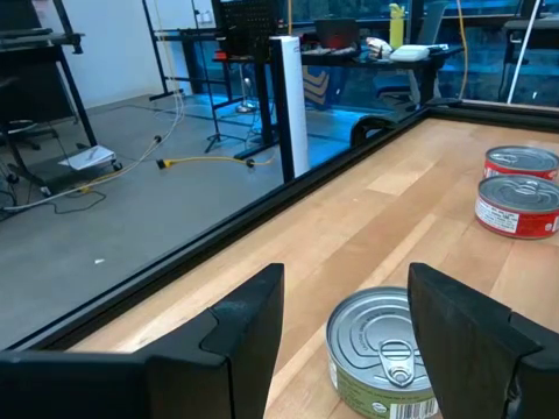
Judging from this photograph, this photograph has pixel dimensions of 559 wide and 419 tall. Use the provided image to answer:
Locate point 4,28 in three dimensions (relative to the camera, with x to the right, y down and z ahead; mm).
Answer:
(-2043, -1352, 3012)

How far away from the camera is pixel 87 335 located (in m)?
0.317

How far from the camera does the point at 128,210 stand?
2625 mm

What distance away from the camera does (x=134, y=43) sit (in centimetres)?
438.5

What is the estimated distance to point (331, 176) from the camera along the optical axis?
1.725 feet

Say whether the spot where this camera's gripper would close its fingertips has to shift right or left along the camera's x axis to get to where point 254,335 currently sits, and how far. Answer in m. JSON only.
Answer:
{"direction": "left", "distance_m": 0.025}

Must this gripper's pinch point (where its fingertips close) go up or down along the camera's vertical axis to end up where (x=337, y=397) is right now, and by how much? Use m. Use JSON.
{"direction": "down", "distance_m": 0.099}

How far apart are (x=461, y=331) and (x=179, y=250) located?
1.093ft

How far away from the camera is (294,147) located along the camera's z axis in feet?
6.904

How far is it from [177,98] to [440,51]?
137.06 inches

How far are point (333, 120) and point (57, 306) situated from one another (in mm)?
2882

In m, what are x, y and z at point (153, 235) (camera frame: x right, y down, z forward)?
(-0.734, 0.154, 2.284)

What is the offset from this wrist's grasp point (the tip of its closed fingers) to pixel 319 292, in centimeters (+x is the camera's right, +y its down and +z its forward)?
(1.4, 5.1, 21.3)

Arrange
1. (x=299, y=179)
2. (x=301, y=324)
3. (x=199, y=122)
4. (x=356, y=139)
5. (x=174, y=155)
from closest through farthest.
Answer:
1. (x=301, y=324)
2. (x=299, y=179)
3. (x=356, y=139)
4. (x=174, y=155)
5. (x=199, y=122)

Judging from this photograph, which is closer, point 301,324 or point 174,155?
point 301,324

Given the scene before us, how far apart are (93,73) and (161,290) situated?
15.200ft

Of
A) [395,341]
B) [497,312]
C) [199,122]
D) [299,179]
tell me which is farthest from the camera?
[199,122]

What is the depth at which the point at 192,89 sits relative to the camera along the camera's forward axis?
15.450 ft

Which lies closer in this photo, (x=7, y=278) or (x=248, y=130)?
(x=7, y=278)

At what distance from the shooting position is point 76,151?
3646 millimetres

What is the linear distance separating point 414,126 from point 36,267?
85.73 inches

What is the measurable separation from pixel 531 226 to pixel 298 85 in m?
1.806

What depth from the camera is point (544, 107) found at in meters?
0.678

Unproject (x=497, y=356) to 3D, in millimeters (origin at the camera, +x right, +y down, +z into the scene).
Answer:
(36, 25, 59)

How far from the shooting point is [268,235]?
41.3 cm

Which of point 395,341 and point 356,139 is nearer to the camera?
point 395,341

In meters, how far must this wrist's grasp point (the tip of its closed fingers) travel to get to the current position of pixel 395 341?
0.142
